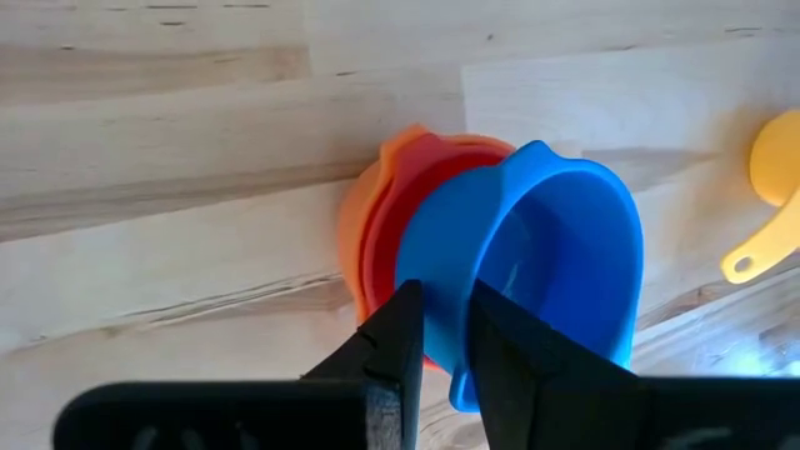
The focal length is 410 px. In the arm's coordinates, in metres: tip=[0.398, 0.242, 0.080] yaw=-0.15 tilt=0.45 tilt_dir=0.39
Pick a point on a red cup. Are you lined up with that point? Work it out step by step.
Red cup: pixel (394, 238)
Going straight down, the gripper lands at: (361, 243)
Offset right in the picture ≈ -0.007 m, ignoring height (the point only appears right of the landing spot because of the viewpoint)
Offset up in the picture ≈ 0.012 m
Picture right, in the arm's axes = (cos(yaw), sin(yaw)) = (cos(-0.15), sin(-0.15)) = (0.989, -0.149)
Picture up, in the arm's axes = (-sin(yaw), cos(yaw)) = (0.149, 0.989)
Move = offset right × picture right + offset up × picture up = -0.007 × (0.989, -0.149) + 0.012 × (0.149, 0.989) = (-0.005, 0.013) m
Goal = tip + move = (0.398, 0.242) + (-0.005, 0.013) = (0.393, 0.255) m
Length of the move = √((-0.005)² + 0.013²) = 0.014 m
Lined up (within 0.02 m)? 0.014 < 0.02, so yes
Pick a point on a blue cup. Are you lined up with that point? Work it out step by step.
Blue cup: pixel (550, 261)
Going straight down, the gripper lands at: (361, 243)
Offset right in the picture ≈ 0.051 m
Offset up in the picture ≈ 0.001 m
Picture right, in the arm's axes = (cos(yaw), sin(yaw)) = (cos(-0.15), sin(-0.15)) = (0.989, -0.149)
Picture up, in the arm's axes = (-sin(yaw), cos(yaw)) = (0.149, 0.989)
Move = offset right × picture right + offset up × picture up = 0.051 × (0.989, -0.149) + 0.001 × (0.149, 0.989) = (0.051, -0.007) m
Goal = tip + move = (0.398, 0.242) + (0.051, -0.007) = (0.449, 0.235) m
Length of the move = √(0.051² + (-0.007)²) = 0.051 m
Lined up (within 0.02 m)? 0.051 ≥ 0.02, so no
